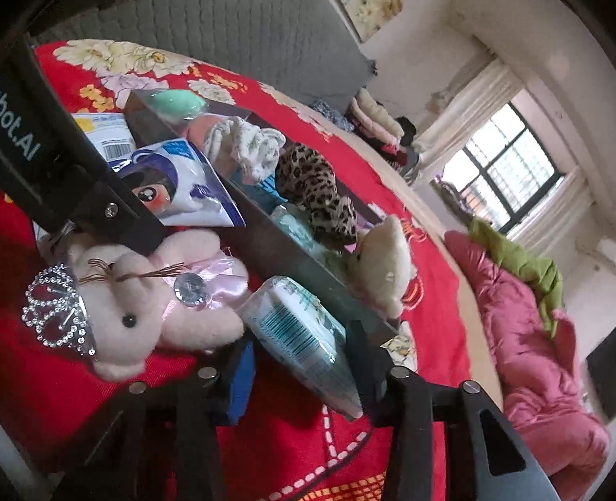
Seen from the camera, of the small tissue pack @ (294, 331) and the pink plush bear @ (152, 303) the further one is the small tissue pack.
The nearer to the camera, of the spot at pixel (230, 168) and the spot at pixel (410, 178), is the spot at pixel (230, 168).
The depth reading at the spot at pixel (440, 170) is 2302 mm.
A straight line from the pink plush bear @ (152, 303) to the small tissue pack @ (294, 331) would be 58 mm long.
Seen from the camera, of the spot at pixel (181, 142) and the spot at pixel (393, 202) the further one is the spot at pixel (393, 202).
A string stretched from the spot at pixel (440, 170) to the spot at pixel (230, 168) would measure 2754 mm.
